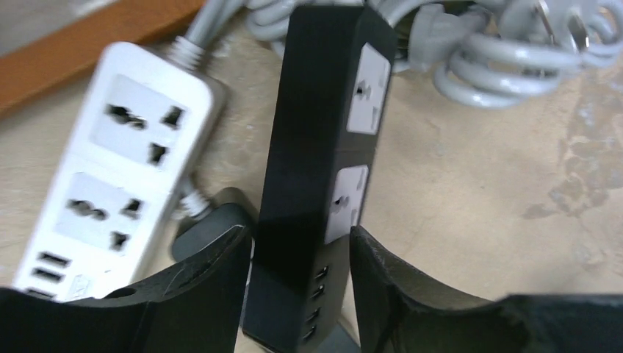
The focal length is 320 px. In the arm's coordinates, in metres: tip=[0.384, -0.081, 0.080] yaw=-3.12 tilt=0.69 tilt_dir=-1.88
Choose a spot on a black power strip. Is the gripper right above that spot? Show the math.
Black power strip: pixel (340, 44)
Going straight down, the gripper lands at: (299, 232)
Offset right in the picture: about 0.010 m
Offset up in the picture: about 0.078 m
Picture right, in the arm's axes = (cos(yaw), sin(yaw)) = (cos(-3.12), sin(-3.12)) = (-1.000, -0.022)
Picture up, in the arm's axes = (-sin(yaw), cos(yaw)) = (0.022, -1.000)
Move = offset right * picture right + offset up * picture up = 0.010 * (-1.000, -0.022) + 0.078 * (0.022, -1.000) = (-0.008, -0.078) m
New position = tip + move = (0.384, -0.081) + (-0.008, -0.078) = (0.376, -0.159) m
Length of the move = sqrt((-0.008)^2 + (-0.078)^2) = 0.078 m
Lined up (within 0.02 m)? 0.078 >= 0.02, so no
